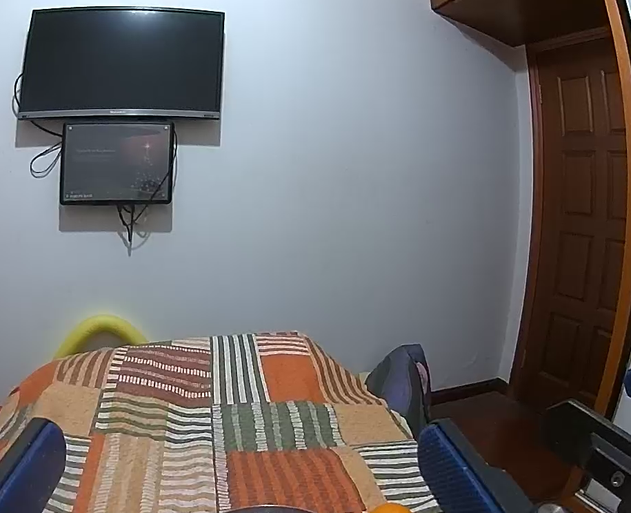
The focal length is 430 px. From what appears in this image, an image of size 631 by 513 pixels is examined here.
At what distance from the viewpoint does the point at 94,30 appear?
3.930 feet

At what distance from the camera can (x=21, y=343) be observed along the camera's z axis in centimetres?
125.8

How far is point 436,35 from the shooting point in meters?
1.881

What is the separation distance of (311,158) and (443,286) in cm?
90.7

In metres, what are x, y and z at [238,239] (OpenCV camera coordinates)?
(-0.285, -0.064, 1.575)

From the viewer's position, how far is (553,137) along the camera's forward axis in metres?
1.982

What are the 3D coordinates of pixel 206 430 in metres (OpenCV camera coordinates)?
(-0.173, 0.283, 0.634)

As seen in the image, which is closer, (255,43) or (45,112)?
(45,112)

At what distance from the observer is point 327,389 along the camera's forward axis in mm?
831

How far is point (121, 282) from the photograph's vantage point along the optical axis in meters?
1.407

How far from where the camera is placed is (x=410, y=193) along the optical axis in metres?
1.881

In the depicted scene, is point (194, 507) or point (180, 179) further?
point (180, 179)

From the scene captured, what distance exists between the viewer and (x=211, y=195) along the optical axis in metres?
1.515

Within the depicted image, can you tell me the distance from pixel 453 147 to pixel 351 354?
1104mm

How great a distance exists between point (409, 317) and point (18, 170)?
175.7cm

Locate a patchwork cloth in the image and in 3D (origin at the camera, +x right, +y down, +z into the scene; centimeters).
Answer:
[166,463], at (-20.6, 29.5, 52.6)

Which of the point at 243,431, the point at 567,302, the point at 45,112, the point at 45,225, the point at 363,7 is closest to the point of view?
the point at 243,431

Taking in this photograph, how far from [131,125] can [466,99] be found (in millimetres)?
1598
